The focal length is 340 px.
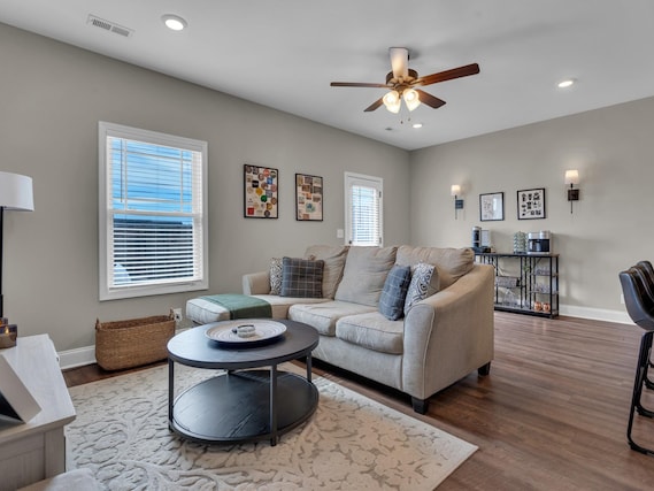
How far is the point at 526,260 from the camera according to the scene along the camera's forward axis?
5.02 metres

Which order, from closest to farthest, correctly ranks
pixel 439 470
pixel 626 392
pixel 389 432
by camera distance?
1. pixel 439 470
2. pixel 389 432
3. pixel 626 392

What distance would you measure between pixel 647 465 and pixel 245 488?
188 centimetres

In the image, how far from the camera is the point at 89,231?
3062 millimetres

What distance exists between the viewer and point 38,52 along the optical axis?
2.83 metres

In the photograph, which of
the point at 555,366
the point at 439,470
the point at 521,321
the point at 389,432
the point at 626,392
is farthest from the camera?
the point at 521,321

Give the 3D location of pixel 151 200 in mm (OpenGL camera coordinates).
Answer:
(-1742, 444, -3424)

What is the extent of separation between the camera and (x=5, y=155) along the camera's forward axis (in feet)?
8.81

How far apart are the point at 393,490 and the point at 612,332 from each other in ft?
12.3

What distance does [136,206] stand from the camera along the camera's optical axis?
333 cm

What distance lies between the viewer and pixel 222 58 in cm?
320

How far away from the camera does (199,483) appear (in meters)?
1.52

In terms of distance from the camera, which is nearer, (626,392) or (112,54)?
(626,392)

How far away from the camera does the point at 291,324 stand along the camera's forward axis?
2.35 meters

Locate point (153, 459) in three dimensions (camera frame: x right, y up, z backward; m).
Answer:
(-0.85, -1.05, -1.70)

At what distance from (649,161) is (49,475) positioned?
5.89m

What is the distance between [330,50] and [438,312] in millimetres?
2448

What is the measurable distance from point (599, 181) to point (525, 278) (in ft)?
5.18

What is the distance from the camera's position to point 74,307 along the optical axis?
298cm

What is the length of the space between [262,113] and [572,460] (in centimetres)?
431

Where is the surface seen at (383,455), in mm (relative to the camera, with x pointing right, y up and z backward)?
(280, -1045, -1704)

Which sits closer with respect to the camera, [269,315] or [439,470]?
[439,470]

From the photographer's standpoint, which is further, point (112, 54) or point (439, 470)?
point (112, 54)
